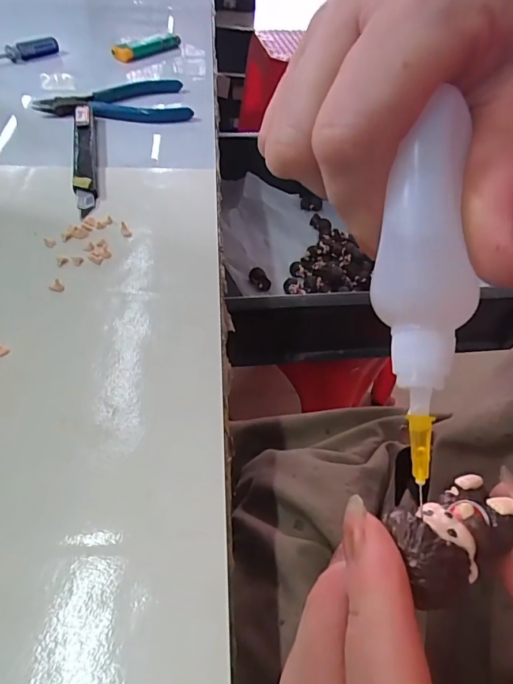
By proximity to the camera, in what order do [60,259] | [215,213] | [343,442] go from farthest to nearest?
[343,442] > [215,213] > [60,259]

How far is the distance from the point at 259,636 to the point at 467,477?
0.498 ft

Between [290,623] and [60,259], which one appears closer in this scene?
[290,623]

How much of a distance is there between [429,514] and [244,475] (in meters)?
0.243

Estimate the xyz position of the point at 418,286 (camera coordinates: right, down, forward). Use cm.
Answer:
(4.2, -1.4, 11.7)

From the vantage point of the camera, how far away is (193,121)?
38.6 cm

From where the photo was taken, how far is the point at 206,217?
0.308 metres

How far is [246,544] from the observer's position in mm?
280

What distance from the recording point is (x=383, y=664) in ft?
0.317

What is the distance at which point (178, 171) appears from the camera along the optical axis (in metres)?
0.335

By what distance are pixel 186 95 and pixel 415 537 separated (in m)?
0.424

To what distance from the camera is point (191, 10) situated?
877 mm

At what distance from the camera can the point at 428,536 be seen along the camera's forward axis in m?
0.114

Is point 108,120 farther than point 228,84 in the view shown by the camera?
No

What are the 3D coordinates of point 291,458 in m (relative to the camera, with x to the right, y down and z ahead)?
(0.025, 0.081, 0.316)

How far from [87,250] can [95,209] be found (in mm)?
43

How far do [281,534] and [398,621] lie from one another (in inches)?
6.59

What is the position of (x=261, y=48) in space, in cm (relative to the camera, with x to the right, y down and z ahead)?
(1.4, -85.0, 130.8)

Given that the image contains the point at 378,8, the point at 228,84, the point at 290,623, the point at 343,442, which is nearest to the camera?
the point at 378,8

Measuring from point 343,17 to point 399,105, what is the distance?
3.2cm

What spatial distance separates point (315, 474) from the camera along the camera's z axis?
28.8cm

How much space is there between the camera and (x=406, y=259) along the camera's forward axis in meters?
0.115
